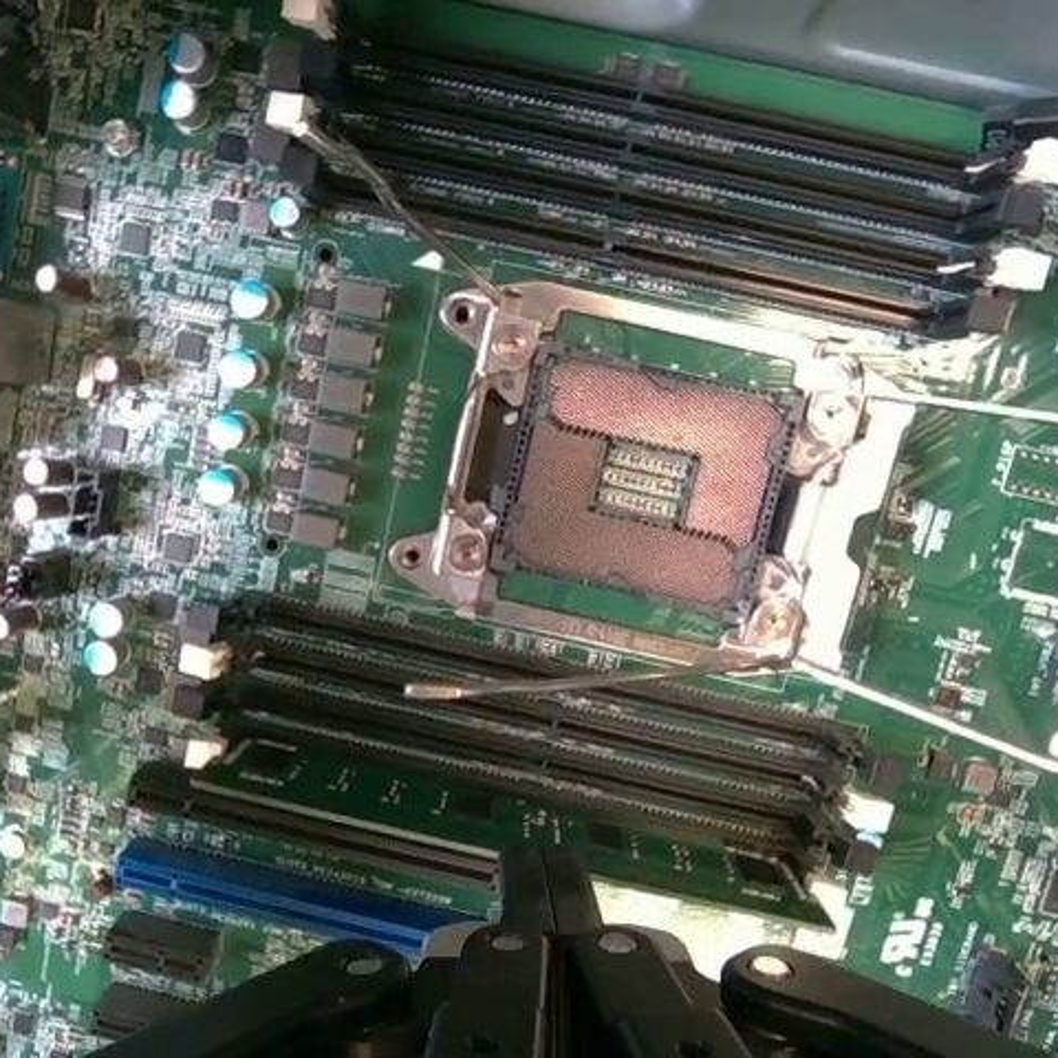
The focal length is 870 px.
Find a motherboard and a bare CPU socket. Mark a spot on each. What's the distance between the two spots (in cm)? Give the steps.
Motherboard: at (999, 862), depth ≈ 20.2 cm
Bare CPU socket: at (635, 474), depth ≈ 19.5 cm
Difference in the image plane ≈ 12.6 cm
Depth difference = 20.2 - 19.5 = 0.7 cm
Total distance = √(difference in the image plane² + depth difference²) = √(12.6² + 0.7²) = 12.6 cm
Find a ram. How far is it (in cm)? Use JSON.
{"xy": [492, 799], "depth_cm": 20.0}
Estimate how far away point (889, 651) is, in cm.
19.8
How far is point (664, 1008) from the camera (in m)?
0.090
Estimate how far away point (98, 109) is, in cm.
19.1
